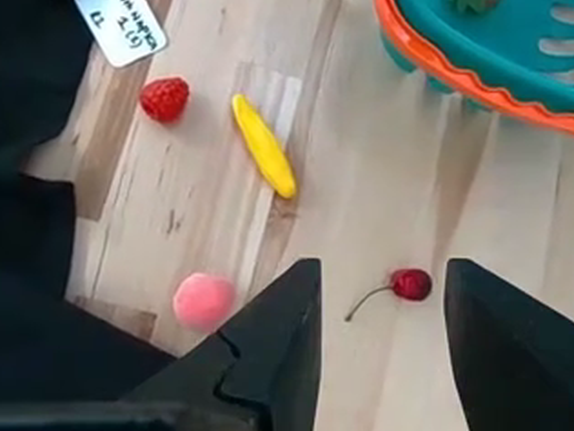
### How far back from the lens is pixel 267,168 in cm?
33.6

### What distance is there between pixel 349,195 and pixel 129,226 in cm?
12.7

### Could you estimate how far pixel 347,46 is from the camera in cm?
36.6

### Is distance camera to pixel 520,210 smaller than 81 centimetres? Return a boolean.
True

### How far from the camera would you say pixel 233,140 is in cm?
34.8

### What's the distance between pixel 233,140 and pixel 347,46 in cm?
9.5

### Let me know the depth of pixel 558,430. Answer in cm.
6.3

